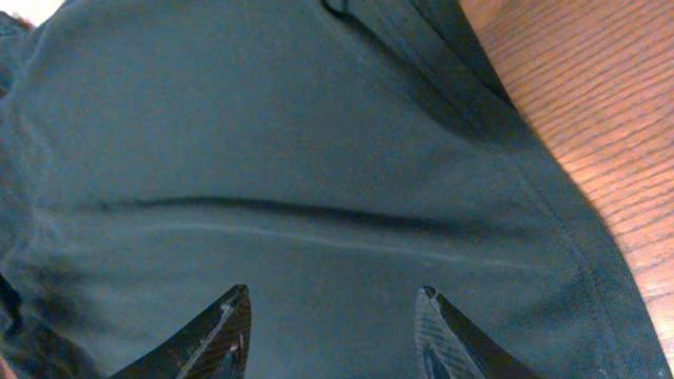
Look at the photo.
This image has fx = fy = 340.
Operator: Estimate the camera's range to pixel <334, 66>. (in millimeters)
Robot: Roughly 217 millimeters from the viewpoint.
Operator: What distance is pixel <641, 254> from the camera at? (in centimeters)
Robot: 15.6 centimeters or so.
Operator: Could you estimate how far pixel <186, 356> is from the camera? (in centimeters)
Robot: 5.9 centimeters.
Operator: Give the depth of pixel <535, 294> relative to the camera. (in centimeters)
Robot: 17.5 centimeters or so.
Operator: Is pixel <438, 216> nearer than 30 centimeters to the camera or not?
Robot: Yes.
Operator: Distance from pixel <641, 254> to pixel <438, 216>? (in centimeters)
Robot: ~9.2 centimeters
